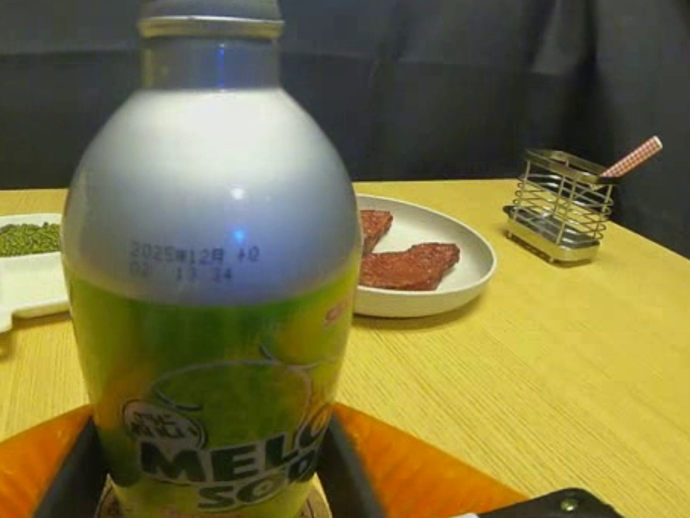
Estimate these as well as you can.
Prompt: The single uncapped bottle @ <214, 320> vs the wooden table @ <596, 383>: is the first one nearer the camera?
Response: Yes.

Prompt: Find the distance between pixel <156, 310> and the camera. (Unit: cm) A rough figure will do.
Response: 8 cm.

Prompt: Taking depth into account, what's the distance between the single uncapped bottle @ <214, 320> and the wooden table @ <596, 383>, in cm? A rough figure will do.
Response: 28 cm.

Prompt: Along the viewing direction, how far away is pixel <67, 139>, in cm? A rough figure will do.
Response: 50 cm.

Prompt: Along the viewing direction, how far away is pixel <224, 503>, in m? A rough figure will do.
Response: 0.11 m.

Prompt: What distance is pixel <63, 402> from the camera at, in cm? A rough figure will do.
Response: 19 cm.

